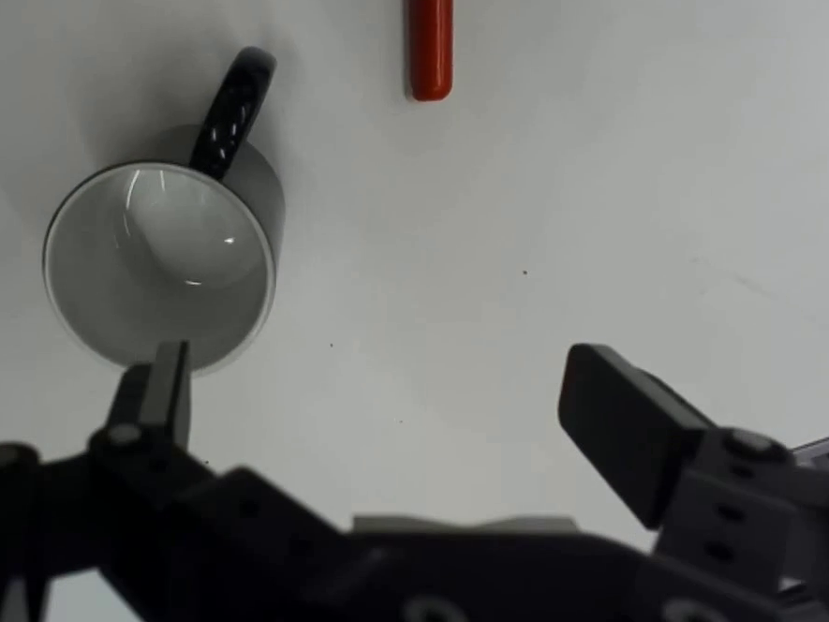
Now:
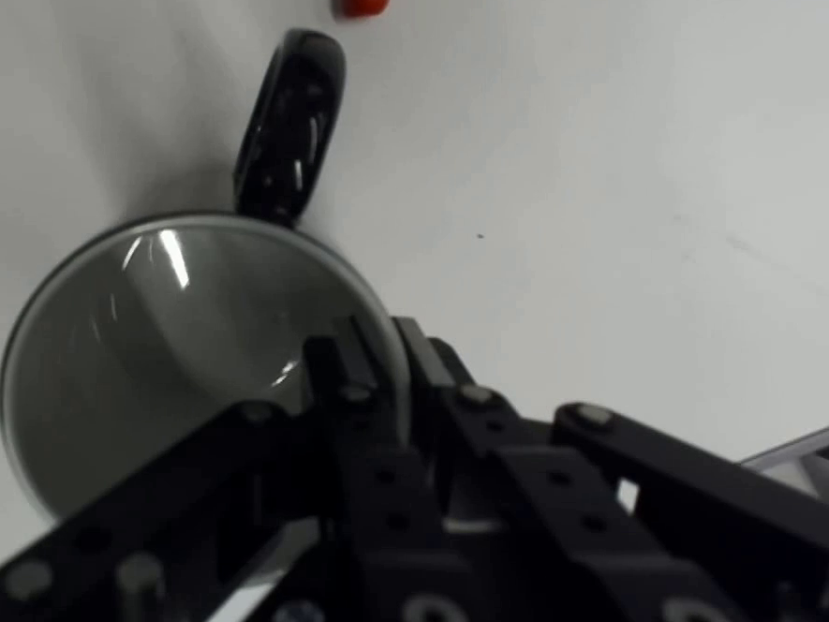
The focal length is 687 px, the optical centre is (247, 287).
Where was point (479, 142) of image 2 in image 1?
[523, 196]
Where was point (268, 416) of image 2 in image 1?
on the gripper
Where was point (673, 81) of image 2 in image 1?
[690, 149]
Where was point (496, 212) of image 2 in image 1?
[537, 251]
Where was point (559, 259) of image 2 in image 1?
[589, 291]
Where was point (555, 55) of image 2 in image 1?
[589, 127]
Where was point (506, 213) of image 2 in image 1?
[545, 252]
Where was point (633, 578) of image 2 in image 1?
on the gripper
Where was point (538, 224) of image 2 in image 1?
[572, 262]
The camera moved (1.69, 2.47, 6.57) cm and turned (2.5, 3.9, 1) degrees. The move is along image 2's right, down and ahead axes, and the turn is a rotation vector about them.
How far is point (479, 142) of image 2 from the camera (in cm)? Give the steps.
Match in image 1: (523, 196)
Lens distortion: small
With the camera's turn undone = (523, 196) rotated by (-2.5, -3.9, -1) degrees = (468, 224)
Disparity in y = 224 - 142 = 82 px
Pixels from centre = 224 - 287 = -63 px
Depth = (focal length * move down - pixels from centre * move ahead) / disparity = (687 * 2.47 - (-63) * 6.57) / 82 = (1696.89 - (-413.91)) / 82 = 2110.8 / 82 = 25.7 cm
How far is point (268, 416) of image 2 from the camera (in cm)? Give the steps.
Match in image 1: it moves with the camera, so can't triangulate
Estimated depth ≈ 11.9 cm
